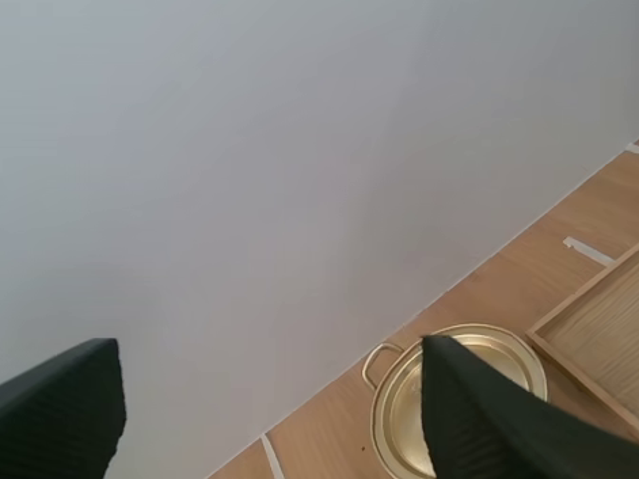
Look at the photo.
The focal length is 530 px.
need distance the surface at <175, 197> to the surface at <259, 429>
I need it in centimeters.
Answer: ~33.0 cm
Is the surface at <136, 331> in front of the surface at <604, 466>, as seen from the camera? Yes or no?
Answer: No
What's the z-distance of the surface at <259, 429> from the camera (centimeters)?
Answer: ~67.9 cm
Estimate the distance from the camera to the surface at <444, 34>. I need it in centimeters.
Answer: ~54.7 cm
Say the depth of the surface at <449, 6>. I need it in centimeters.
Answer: ~53.7 cm
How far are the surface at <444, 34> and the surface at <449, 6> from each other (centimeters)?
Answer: ~2.8 cm
